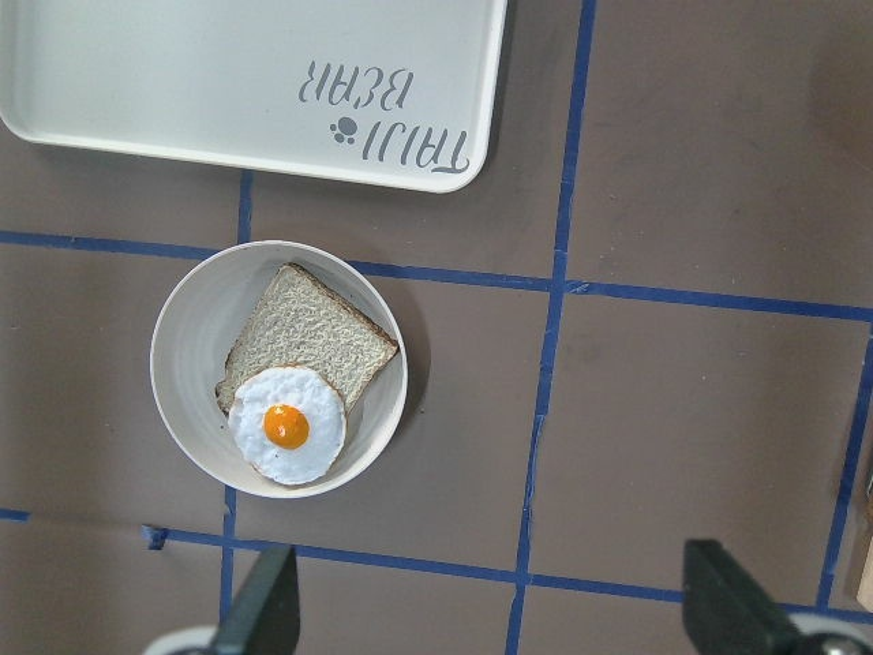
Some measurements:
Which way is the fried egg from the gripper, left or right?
My answer: left.

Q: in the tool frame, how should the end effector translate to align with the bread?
Correction is 4.6 in left and 1.0 in up.

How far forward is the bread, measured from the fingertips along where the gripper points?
Approximately 12.8 in.

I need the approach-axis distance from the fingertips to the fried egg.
About 12.4 in.

